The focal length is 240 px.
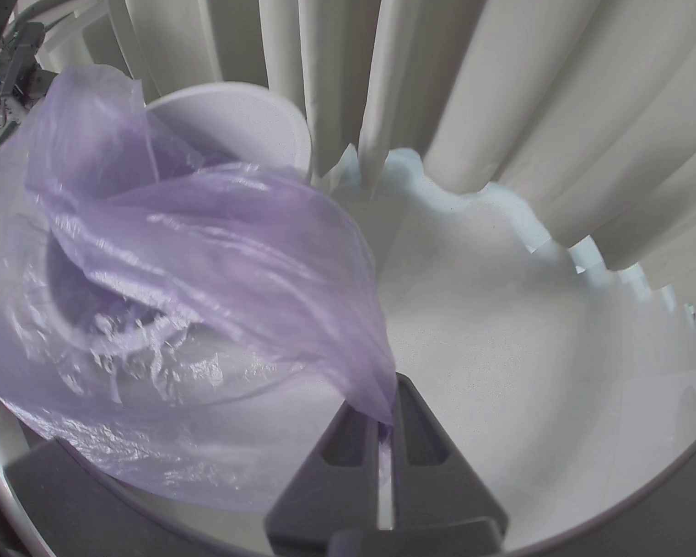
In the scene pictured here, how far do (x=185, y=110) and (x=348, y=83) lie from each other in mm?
227

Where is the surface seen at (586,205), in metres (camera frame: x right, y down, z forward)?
(0.418, -0.120, 0.274)

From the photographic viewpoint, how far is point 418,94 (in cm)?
29.7

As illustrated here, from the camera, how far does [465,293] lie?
1.218 ft

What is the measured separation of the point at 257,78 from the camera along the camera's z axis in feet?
0.976

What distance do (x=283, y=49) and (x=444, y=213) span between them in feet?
1.285

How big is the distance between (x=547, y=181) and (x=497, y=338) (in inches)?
12.19

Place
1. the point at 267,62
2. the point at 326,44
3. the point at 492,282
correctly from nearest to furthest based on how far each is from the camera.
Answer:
the point at 326,44 → the point at 267,62 → the point at 492,282

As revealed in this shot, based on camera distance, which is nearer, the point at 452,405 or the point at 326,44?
the point at 326,44

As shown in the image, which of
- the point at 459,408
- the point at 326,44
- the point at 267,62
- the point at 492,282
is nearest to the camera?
the point at 326,44

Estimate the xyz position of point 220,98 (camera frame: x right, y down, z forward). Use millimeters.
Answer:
(-128, -165, 175)

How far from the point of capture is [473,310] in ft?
1.180

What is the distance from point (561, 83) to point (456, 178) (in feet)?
0.780

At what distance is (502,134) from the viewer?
27.5cm

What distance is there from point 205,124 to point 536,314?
568mm

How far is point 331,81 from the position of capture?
24.9cm

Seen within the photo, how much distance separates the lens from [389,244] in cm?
40.6

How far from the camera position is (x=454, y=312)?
359 millimetres

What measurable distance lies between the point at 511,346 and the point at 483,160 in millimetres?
321

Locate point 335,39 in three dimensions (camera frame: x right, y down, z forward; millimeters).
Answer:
(-26, -282, 199)

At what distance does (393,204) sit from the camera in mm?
439

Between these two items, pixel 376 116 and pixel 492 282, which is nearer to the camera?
pixel 376 116
